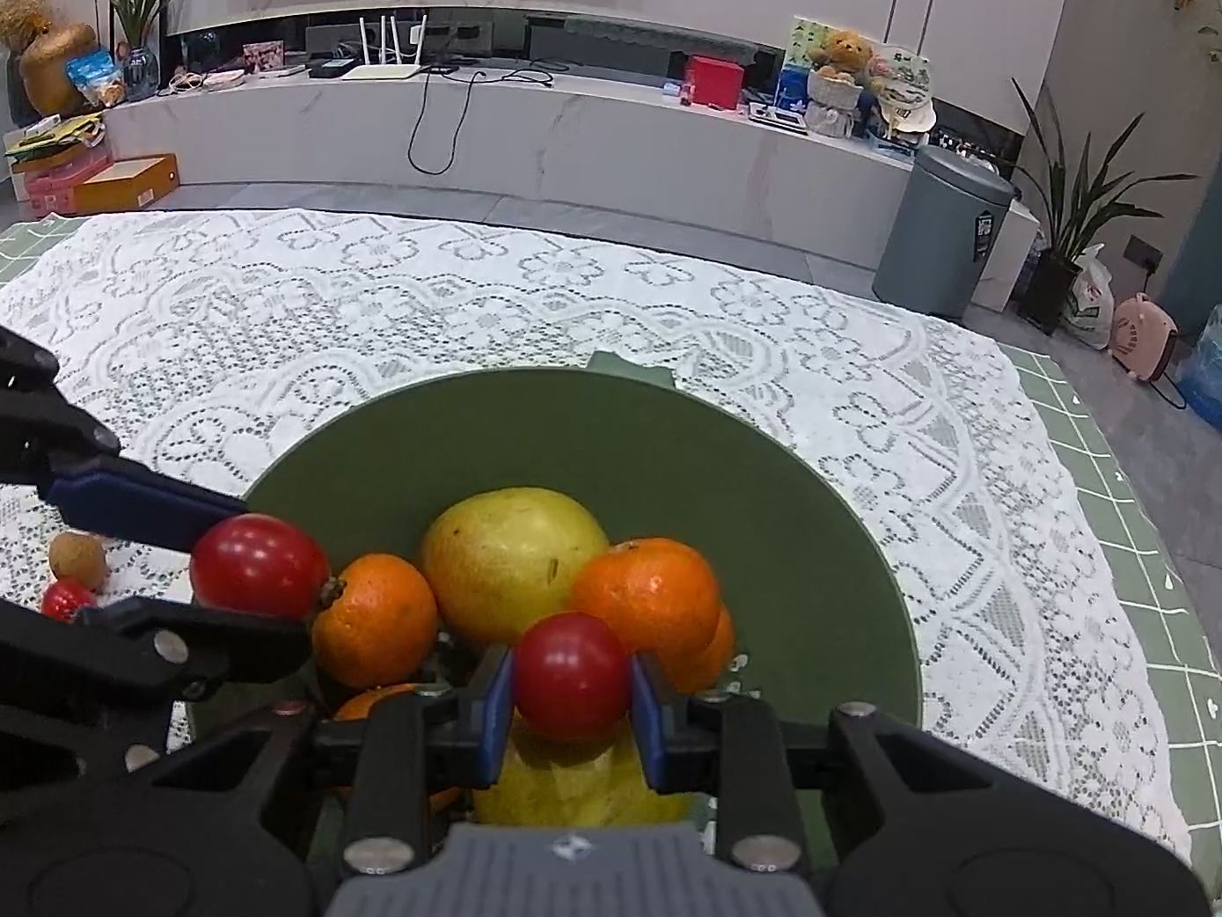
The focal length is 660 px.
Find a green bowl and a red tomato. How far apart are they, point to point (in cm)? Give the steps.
Green bowl: at (645, 454), depth ≈ 23.5 cm
Red tomato: at (572, 664), depth ≈ 13.5 cm
Offset in the image plane ≈ 5.8 cm
Depth offset = 23.5 − 13.5 = 10.0 cm
Straight-line distance = √(offset in the image plane² + depth offset²) = √(5.8² + 10.0²) = 11.6 cm
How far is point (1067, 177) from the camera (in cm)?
129.9
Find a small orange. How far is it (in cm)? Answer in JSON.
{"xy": [376, 633], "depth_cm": 18.9}
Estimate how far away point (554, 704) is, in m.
0.134
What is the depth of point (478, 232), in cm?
49.4
